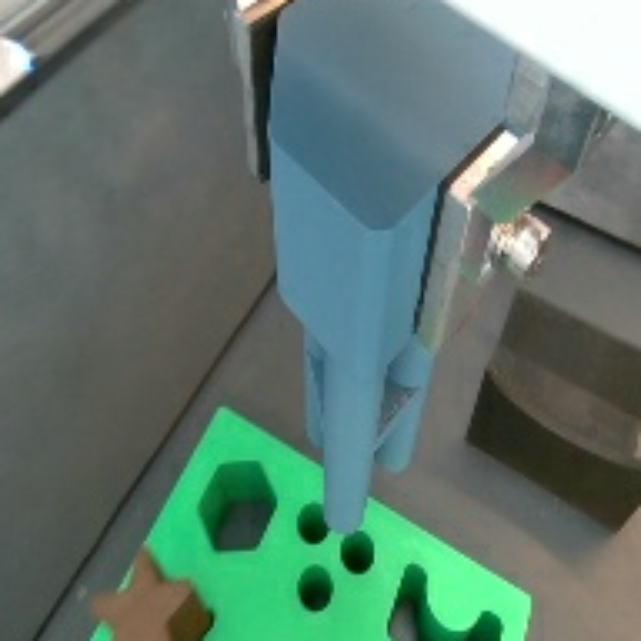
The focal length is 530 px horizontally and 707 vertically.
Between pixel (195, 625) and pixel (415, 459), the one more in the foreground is pixel (195, 625).
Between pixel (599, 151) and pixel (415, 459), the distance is 30 cm.
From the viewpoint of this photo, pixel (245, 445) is 37 cm away.
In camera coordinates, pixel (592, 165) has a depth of 51 cm.
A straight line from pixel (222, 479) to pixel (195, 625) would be 9 cm long.
